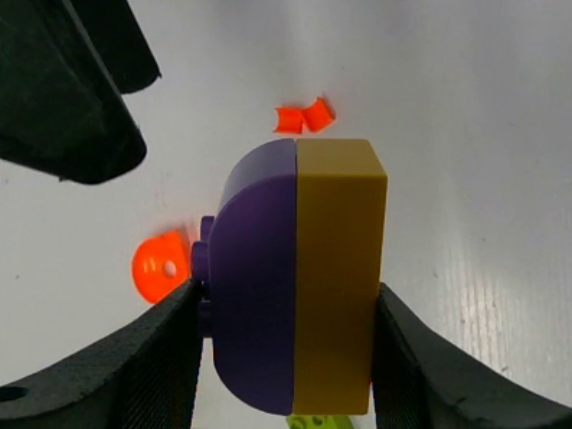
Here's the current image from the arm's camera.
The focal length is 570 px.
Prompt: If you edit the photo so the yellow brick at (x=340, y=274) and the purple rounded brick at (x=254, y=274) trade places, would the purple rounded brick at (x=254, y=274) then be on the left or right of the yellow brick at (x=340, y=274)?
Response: Right.

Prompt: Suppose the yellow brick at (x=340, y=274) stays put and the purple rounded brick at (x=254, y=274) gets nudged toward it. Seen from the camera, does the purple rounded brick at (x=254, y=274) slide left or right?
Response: Right.

